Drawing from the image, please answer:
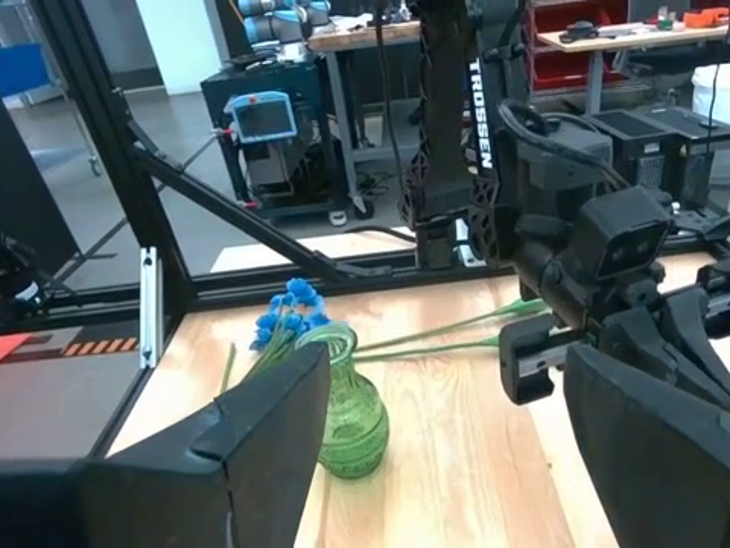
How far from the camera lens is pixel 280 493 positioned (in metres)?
0.076

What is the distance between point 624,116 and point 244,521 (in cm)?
259.5

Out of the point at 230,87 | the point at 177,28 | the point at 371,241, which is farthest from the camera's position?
the point at 177,28

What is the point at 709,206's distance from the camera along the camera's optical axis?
2.091m

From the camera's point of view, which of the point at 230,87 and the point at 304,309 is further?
the point at 230,87

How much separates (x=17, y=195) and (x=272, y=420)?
3.101 meters

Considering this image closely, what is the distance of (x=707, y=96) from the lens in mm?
2201

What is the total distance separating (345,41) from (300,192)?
87.3cm

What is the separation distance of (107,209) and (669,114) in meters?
3.522

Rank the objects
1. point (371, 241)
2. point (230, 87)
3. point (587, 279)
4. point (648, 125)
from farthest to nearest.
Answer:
1. point (230, 87)
2. point (648, 125)
3. point (371, 241)
4. point (587, 279)

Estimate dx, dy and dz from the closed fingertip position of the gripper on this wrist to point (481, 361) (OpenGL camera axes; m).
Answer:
(0.107, -0.076, -0.415)

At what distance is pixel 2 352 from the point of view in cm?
227.0

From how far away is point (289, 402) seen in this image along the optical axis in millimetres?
78

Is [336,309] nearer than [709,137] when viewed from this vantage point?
Yes

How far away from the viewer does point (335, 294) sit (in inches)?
26.79

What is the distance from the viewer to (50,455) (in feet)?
5.597

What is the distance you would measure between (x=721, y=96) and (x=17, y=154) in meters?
3.475

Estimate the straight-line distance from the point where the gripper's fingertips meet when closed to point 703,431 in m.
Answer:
0.052

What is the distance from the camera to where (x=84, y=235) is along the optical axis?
10.694 ft

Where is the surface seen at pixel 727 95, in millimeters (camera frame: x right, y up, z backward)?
(1699, 838, -2152)

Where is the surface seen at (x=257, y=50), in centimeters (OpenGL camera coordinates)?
(-54.5, 114.7, -257.8)

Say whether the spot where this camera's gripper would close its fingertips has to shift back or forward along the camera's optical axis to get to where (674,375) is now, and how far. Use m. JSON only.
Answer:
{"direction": "forward", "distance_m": 0.149}

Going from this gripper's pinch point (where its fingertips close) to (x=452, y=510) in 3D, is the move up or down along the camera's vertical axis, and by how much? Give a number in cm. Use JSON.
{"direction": "down", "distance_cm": 16.9}

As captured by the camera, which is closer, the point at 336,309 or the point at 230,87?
the point at 336,309

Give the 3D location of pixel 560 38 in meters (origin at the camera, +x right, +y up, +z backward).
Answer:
(1.198, 1.438, -2.907)

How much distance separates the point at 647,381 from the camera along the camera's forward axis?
8.1cm

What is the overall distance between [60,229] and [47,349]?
3.049 feet
